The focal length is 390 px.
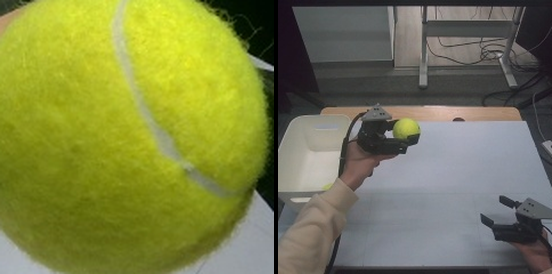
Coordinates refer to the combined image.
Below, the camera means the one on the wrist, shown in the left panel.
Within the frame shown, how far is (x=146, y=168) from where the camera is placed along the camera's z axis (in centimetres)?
5.6

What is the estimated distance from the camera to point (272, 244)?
0.358m

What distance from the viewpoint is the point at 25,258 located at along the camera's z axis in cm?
29.4

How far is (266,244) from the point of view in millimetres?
356

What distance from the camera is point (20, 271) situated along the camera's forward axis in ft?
0.939

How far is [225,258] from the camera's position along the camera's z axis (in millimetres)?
337
